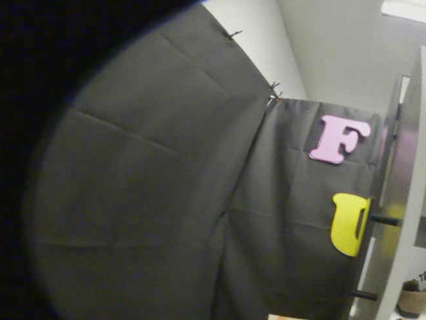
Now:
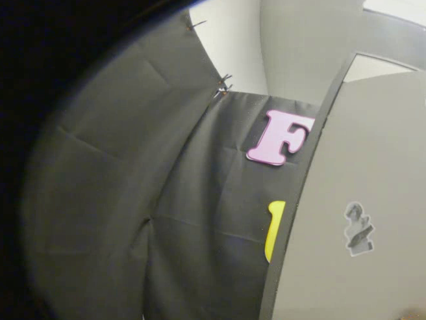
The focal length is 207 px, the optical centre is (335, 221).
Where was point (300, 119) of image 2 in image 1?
[351, 123]
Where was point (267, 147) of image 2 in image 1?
[327, 148]
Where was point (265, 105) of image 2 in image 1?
[317, 110]
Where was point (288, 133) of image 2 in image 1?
[343, 135]
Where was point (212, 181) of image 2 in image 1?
[281, 178]
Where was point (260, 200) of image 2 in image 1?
[325, 192]
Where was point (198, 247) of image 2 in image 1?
[271, 234]
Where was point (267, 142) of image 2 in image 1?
[326, 144]
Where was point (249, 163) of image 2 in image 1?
[312, 162]
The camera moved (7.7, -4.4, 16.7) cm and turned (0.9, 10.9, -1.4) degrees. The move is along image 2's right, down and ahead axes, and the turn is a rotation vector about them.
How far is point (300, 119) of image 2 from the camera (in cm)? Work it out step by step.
In image 1: (351, 123)
Lens distortion: too large to triangulate
Depth by eye ≈ 89.9 cm
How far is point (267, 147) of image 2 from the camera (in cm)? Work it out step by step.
In image 1: (327, 148)
Lens distortion: too large to triangulate
Depth by eye ≈ 84.4 cm
